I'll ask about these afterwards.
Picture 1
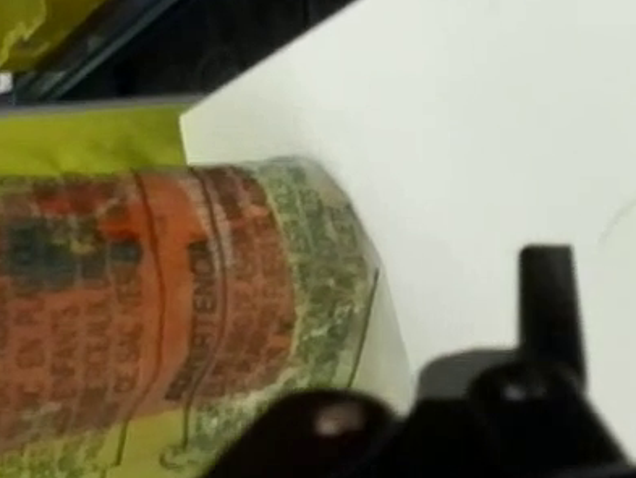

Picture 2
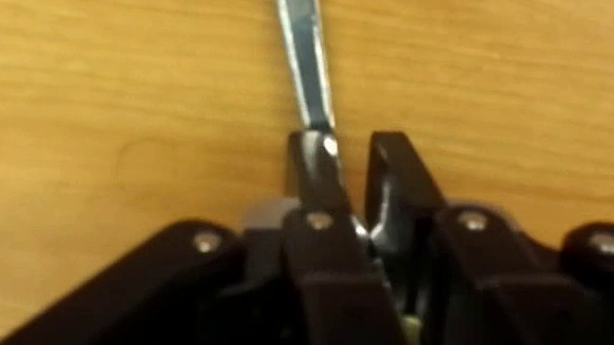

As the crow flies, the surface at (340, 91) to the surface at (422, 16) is 1.0 inches.
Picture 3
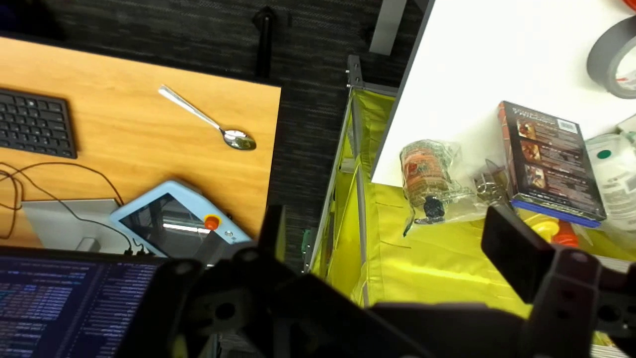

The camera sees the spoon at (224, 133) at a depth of 26.8 inches.
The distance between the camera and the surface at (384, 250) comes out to 24.2 inches.
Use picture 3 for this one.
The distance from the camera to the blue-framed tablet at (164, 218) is 30.7 inches.
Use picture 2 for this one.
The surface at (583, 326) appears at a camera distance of 4.0 inches.
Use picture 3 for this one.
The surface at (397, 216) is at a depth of 26.8 inches.
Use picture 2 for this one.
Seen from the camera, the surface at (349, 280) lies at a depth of 4.2 inches.
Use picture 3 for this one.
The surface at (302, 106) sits 58.3 inches from the camera.
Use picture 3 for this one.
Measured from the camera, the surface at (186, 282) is 3.9 inches away.
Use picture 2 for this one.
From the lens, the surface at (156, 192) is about 7.2 inches away.
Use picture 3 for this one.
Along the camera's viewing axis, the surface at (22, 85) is 25.4 inches out.
